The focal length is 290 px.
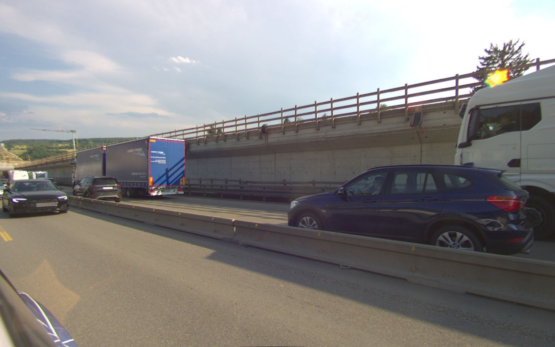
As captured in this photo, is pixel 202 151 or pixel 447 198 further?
pixel 202 151

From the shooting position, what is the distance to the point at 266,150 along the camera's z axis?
69.5 ft

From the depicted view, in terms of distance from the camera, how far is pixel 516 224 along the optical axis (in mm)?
3904

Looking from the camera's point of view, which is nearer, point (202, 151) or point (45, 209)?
point (45, 209)

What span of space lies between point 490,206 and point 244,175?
20269 mm

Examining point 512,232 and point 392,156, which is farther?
point 392,156

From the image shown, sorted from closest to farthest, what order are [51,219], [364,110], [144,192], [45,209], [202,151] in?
[51,219]
[45,209]
[364,110]
[144,192]
[202,151]

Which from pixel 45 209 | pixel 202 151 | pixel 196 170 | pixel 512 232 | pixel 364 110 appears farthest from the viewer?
pixel 196 170

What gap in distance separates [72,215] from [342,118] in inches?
545

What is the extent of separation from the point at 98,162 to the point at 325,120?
19.7m

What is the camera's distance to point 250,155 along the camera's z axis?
22.8 meters

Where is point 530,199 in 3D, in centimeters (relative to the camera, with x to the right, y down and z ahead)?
(347, 35, 389)

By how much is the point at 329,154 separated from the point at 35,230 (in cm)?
1465

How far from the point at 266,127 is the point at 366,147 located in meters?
6.99

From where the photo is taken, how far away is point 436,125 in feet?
43.8

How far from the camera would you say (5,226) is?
9144mm

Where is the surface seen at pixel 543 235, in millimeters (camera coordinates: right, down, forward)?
(3505, 799, 3742)

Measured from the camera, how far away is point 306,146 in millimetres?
18643

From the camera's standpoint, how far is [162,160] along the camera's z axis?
18587 millimetres

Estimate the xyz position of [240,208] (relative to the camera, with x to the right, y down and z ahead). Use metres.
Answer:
(-1.56, 1.65, 13.54)

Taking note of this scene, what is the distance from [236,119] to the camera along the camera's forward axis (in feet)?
72.9

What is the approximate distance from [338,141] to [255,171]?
7936 mm

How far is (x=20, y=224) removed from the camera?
9426mm
